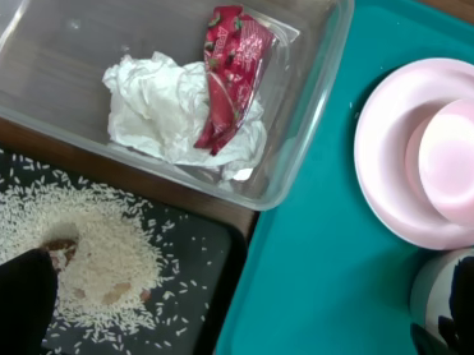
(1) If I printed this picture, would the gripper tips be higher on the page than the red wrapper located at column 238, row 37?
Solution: No.
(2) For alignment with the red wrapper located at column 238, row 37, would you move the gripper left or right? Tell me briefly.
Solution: The red wrapper is positioned to the gripper's left.
